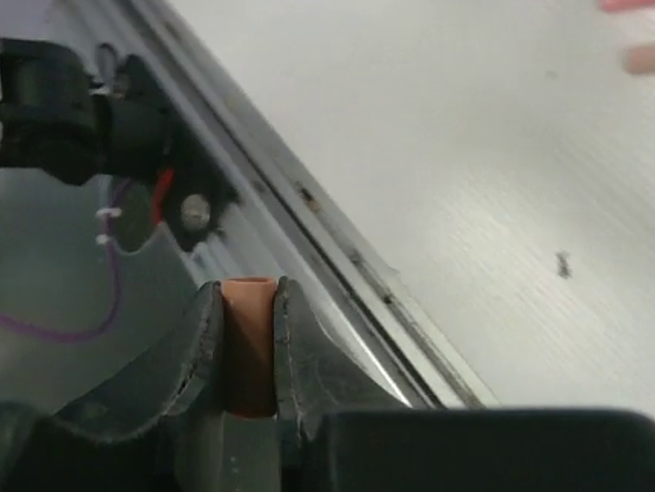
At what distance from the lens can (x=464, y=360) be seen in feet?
1.066

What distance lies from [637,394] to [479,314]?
0.077 meters

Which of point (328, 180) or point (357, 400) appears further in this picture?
point (328, 180)

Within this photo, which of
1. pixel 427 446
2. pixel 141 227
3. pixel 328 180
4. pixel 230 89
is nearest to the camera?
pixel 427 446

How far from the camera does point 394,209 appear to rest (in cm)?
35.5

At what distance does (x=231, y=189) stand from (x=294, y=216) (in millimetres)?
64

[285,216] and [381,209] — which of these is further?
[285,216]

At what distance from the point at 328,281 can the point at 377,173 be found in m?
0.075

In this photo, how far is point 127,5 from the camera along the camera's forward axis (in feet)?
1.835

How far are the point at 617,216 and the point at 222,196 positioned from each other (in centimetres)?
26.7

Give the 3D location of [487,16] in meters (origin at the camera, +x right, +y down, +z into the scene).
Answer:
(0.084, -0.121, 0.321)

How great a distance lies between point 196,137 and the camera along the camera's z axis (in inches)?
18.49

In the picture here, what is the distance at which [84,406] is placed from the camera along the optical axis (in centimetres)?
7.3

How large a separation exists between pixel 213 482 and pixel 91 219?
0.534 metres

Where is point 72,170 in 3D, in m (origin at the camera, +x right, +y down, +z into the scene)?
(-0.184, -0.054, 0.420)

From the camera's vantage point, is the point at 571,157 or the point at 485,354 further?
the point at 485,354

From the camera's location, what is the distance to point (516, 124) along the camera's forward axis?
12.18 inches

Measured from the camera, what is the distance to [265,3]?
0.430m

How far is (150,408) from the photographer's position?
73 mm

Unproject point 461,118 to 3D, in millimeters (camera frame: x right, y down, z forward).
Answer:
(71, -69, 329)

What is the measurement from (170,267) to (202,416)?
1.395ft

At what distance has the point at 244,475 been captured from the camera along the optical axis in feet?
1.404

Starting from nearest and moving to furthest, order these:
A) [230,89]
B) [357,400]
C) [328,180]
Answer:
[357,400] → [328,180] → [230,89]
